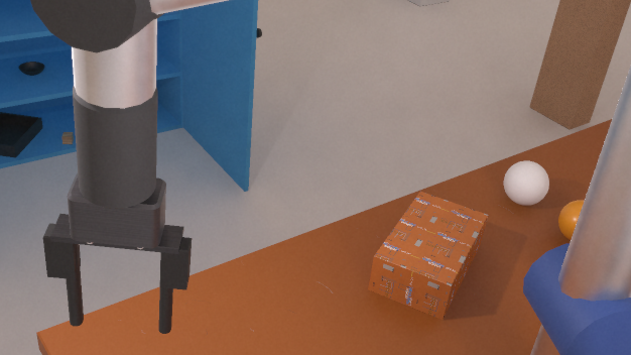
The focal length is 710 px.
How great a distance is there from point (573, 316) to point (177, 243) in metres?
0.36

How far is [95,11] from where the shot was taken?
368 millimetres

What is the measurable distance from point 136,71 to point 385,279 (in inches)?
21.55

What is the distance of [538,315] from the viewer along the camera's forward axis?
2.239ft

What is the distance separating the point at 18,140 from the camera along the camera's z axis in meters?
2.27

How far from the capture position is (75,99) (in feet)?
1.40

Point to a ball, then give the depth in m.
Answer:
[526,183], 1.060 m

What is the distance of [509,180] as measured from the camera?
1.08 metres

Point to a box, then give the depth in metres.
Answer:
(427, 254), 0.888 metres

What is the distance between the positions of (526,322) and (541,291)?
0.749ft

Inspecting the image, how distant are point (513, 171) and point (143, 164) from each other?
2.452ft

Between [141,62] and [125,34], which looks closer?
[125,34]

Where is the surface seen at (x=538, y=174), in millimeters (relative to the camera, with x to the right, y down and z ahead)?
(341, -4, 1063)

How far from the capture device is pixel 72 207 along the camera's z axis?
47.6 centimetres

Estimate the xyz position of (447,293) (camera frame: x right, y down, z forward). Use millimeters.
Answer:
(159, 141, 852)

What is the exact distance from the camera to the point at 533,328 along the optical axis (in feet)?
2.88

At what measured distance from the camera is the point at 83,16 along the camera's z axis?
0.37 m
